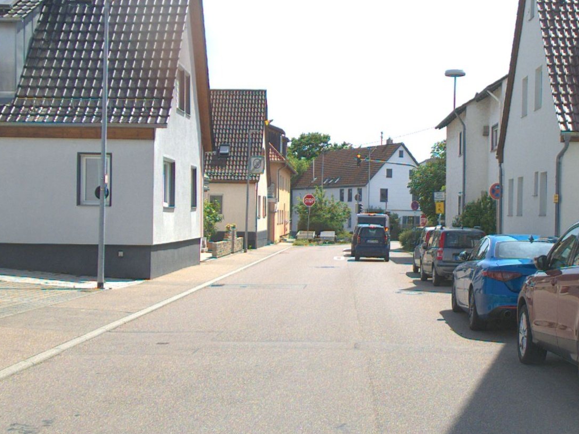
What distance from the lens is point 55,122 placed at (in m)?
22.9

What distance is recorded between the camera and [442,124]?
144 feet

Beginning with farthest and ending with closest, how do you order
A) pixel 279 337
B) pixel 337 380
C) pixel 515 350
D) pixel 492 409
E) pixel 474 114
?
pixel 474 114 > pixel 279 337 > pixel 515 350 > pixel 337 380 > pixel 492 409

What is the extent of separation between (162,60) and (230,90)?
103 ft

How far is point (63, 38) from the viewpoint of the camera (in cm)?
2491

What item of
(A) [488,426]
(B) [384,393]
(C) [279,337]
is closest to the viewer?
(A) [488,426]

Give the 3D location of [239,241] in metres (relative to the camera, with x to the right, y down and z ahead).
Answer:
(-2.56, 1.16, 43.80)

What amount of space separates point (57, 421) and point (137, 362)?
118 inches

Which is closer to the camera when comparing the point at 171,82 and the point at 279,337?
the point at 279,337

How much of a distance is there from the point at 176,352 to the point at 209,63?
19.9 meters

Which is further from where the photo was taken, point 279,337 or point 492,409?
point 279,337

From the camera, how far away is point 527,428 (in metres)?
6.70

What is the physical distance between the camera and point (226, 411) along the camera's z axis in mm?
7181

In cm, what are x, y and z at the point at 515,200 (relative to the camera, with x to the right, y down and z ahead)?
(736, -50, 2751)

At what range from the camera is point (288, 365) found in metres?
9.46

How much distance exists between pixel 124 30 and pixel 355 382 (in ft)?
61.2

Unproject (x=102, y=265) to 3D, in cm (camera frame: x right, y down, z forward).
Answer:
(-416, 104, 1929)

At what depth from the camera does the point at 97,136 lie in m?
22.9

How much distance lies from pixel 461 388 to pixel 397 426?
1.84 meters

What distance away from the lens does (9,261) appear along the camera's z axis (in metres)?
23.3

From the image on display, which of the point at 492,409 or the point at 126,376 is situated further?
the point at 126,376

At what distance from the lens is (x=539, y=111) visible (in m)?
24.3

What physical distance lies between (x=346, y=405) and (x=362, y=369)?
1842 millimetres
